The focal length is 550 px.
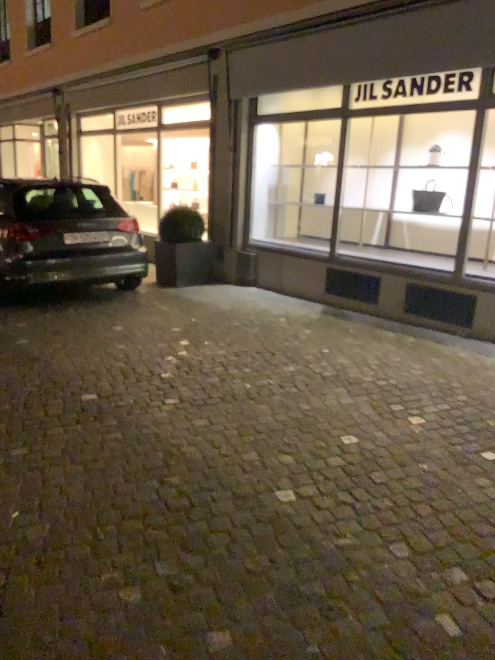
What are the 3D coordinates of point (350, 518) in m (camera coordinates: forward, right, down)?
(2.39, 0.45, 0.84)

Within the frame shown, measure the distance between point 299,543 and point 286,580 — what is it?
22 cm

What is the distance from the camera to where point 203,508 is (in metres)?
2.46

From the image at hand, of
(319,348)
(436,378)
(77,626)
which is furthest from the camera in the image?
(319,348)

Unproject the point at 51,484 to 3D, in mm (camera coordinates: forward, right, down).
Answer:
(2631, -926, 769)

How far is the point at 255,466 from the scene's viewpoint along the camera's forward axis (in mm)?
2811

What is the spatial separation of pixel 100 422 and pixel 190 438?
58cm

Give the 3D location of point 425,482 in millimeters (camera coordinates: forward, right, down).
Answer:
(2682, 866, 771)

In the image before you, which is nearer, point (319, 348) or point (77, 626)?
point (77, 626)

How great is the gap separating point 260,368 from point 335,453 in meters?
1.37

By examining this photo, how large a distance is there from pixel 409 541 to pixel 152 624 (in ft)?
3.49

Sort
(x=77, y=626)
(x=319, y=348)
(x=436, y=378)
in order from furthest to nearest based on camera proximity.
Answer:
(x=319, y=348)
(x=436, y=378)
(x=77, y=626)

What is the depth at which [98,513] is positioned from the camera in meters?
2.41

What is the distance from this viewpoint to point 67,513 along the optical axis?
2.41 meters

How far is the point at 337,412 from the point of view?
3461 mm

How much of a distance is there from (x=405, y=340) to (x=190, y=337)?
1904mm

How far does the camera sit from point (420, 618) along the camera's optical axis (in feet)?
6.02

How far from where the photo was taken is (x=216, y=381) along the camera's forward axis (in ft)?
13.0

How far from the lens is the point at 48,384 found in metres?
3.87

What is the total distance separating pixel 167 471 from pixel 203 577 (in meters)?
0.79

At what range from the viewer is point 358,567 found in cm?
209
